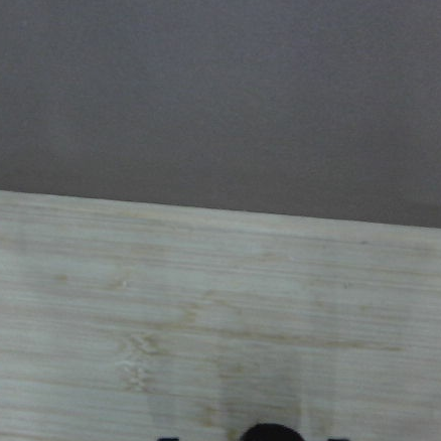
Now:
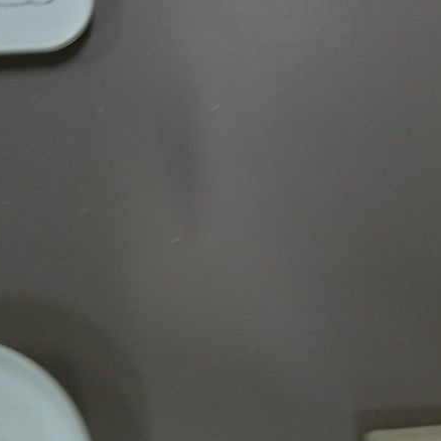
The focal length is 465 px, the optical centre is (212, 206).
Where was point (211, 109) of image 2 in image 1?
out of view
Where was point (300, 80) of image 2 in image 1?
out of view
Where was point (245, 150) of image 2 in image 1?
out of view
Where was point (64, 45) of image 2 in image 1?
out of view
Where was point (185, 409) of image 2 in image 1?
out of view
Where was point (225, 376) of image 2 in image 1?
out of view
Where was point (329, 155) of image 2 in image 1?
out of view
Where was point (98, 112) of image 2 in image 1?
out of view
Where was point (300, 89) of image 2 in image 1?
out of view
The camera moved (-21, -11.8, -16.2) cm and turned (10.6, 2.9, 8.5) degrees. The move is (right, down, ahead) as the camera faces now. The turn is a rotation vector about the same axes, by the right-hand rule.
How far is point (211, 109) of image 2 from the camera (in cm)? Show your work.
In image 1: out of view, so can't triangulate
Depth ~ 32.5 cm
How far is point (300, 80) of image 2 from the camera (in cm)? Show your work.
In image 1: out of view, so can't triangulate
Depth ~ 32.7 cm
